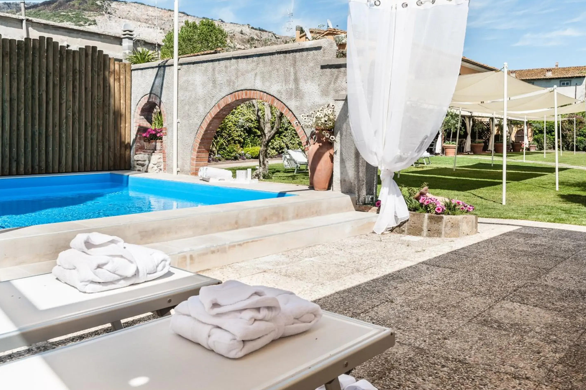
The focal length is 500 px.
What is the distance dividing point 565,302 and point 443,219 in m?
2.46

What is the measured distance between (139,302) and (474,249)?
4075mm

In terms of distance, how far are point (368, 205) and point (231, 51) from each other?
396cm

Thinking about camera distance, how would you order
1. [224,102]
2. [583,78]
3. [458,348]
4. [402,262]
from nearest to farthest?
[458,348], [402,262], [224,102], [583,78]

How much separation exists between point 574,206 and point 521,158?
49.3ft

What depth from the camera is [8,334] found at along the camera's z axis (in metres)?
1.94

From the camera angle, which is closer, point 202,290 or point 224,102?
point 202,290

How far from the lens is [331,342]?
6.27 feet

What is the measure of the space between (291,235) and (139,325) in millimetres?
3256

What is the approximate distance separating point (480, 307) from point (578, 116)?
28988mm

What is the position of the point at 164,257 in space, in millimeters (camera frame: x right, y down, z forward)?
(-749, 360, 2884)

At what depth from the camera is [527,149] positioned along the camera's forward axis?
104 ft

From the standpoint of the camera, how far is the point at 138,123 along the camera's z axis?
35.6 feet

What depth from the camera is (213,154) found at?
15.7m

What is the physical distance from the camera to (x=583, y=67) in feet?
133

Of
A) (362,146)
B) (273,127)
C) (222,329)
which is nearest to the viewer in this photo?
(222,329)

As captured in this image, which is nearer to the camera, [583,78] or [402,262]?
[402,262]

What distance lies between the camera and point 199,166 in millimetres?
9855

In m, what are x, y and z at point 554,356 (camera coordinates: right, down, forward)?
(1.43, 0.88, 2.72)

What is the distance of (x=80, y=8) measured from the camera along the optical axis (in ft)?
173

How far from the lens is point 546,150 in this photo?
100 ft

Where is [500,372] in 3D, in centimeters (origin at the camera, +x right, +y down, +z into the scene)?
(105, 90, 253)

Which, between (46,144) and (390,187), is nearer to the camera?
(390,187)
